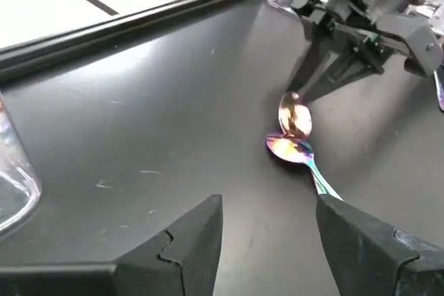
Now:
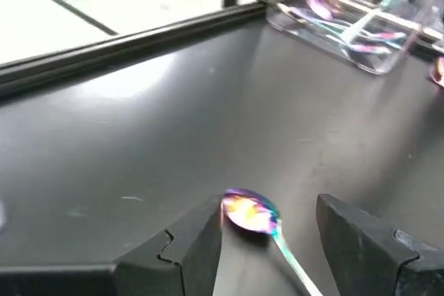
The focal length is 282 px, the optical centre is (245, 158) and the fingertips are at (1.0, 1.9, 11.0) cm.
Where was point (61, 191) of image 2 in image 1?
[88, 166]
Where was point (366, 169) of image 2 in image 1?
[358, 144]
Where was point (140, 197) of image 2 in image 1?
[158, 171]
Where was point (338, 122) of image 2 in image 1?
[333, 100]
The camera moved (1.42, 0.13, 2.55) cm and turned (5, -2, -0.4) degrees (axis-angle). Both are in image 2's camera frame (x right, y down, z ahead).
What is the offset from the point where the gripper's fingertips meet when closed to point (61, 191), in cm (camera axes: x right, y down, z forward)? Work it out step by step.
Match in image 1: (88, 166)
Lens distortion: small
Without the rotation = (88, 166) rotated by (-5, 2, 0.4) degrees = (100, 189)
Shift in x = 100 - 61 = 39 px
Pixels from centre = 100 - 245 = -145 px
Depth = (focal length * move right - pixels from centre * move ahead) / shift = (282 * 1.42 - (-145) * 2.55) / 39 = (400.44 - (-369.75)) / 39 = 770.19 / 39 = 19.7 cm
Right of the camera = (x - centre x) * depth / focal length = (61 - 245) * 19.7 / 282 = -12.9 cm
Down from the camera = (y - centre y) * depth / focal length = (191 - 158) * 19.7 / 282 = 2.3 cm
Offset = (right, down, depth) - fingertips = (-12.9, 2.3, 19.7) - (1.0, 1.9, 11.0) = (-13.9, 0.4, 8.7) cm
Would the fingertips close on that exact spot? no
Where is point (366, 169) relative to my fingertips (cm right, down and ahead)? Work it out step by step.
Match in image 1: (358, 144)
Lens distortion: small
Without the rotation = (358, 144) rotated by (-5, 2, 0.4) degrees = (370, 169)
Shift in x = 370 - 366 = 4 px, too small to triangulate
Depth by eye ~ 26.8 cm
Right of the camera = (x - centre x) * depth / focal length = (366 - 245) * 26.8 / 282 = 11.5 cm
Down from the camera = (y - centre y) * depth / focal length = (169 - 158) * 26.8 / 282 = 1.0 cm
Offset = (right, down, depth) - fingertips = (11.5, 1.0, 26.8) - (1.0, 1.9, 11.0) = (10.5, -0.9, 15.8) cm
Would the fingertips close on that exact spot? no
